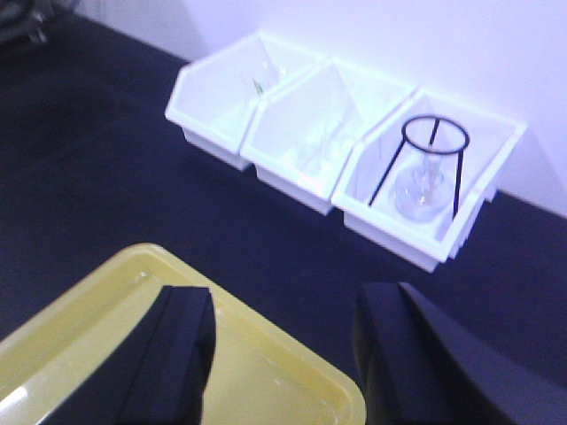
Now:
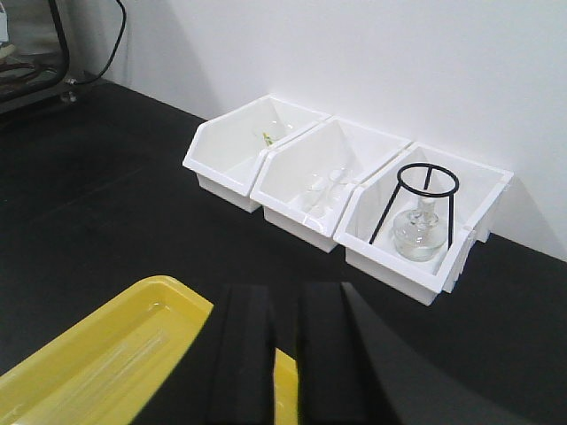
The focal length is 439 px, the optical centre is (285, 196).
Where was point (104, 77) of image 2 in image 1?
[75, 11]
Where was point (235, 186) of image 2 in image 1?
[223, 141]
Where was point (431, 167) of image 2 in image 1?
[438, 119]
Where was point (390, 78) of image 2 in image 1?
[395, 16]
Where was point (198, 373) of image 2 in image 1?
on the gripper
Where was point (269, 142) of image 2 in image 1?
[260, 89]
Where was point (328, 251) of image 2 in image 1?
[325, 213]
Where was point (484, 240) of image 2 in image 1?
[490, 199]
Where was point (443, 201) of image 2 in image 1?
[451, 158]
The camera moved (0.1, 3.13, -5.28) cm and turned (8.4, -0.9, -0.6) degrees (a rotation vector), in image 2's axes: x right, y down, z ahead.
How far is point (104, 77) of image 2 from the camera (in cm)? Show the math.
Match in image 1: (75, 11)
Lens distortion: small
Without the rotation = (75, 11) rotated by (-8.4, 0.9, 0.6) degrees = (95, 82)
Parallax in x = 95 - 104 = -9 px, too small to triangulate
Depth by eye ≈ 123.3 cm
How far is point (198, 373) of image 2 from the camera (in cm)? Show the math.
Match in image 1: it moves with the camera, so can't triangulate
Depth by eye ≈ 7.9 cm
